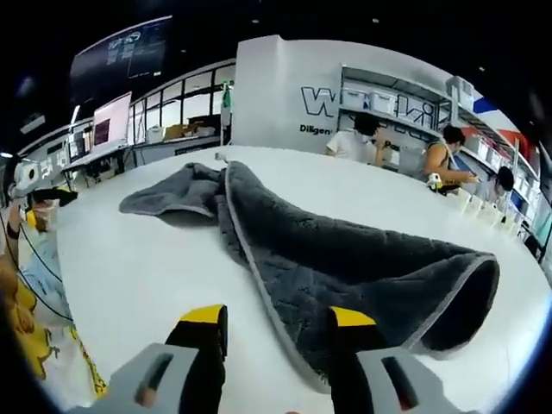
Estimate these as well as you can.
- What's the z-distance of the towel at (345, 259) from the camera? No need to be exact.
- 149 mm
- Hey, which is nearer the camera, the point at (272, 138) or the point at (275, 316)?
- The point at (275, 316)
- distance from camera to the point at (343, 138)? No need to be exact.
- 1507 mm
- Say the depth of the point at (314, 294). No need to be exact.
- 140 mm
- How far is the point at (352, 296) from me, looking through this camera? No need to be exact.
- 135 mm
